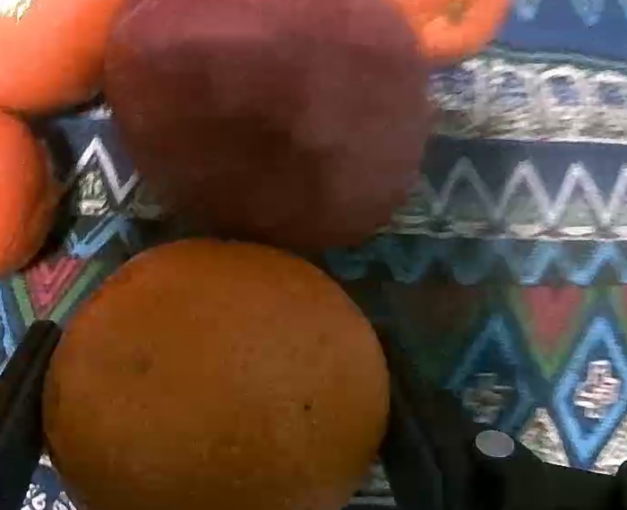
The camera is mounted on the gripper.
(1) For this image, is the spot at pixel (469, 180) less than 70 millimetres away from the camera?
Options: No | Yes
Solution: No
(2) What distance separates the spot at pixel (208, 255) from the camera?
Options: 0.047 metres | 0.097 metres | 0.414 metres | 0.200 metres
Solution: 0.097 metres
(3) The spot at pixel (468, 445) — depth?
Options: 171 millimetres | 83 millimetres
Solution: 83 millimetres
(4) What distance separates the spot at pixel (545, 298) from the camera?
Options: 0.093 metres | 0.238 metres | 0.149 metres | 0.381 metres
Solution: 0.149 metres
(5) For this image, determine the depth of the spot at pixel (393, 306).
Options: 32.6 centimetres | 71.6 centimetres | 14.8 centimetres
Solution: 14.8 centimetres
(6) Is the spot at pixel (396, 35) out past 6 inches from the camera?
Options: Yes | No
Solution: No
